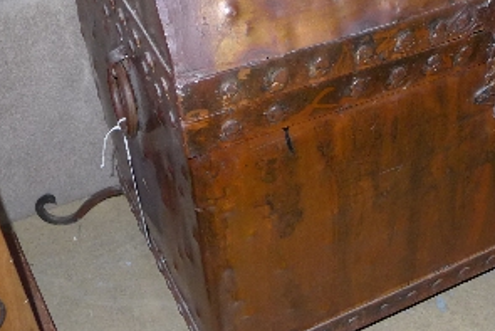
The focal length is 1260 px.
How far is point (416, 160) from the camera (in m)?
1.623
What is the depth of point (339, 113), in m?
1.506
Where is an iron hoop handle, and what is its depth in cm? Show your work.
Position in the image: (123, 96)
Opposite edges: (116, 63), (131, 136)
Span in the image = √((131 - 116)² + (136 - 63)²) = 75 px
Real span ≈ 9.3 cm
Distance from the camera = focal length × real span / span in the image = 1260 × 9.3 / 75 = 156.2 cm
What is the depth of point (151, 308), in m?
1.976
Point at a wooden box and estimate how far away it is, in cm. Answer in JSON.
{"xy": [375, 26], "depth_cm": 146.0}
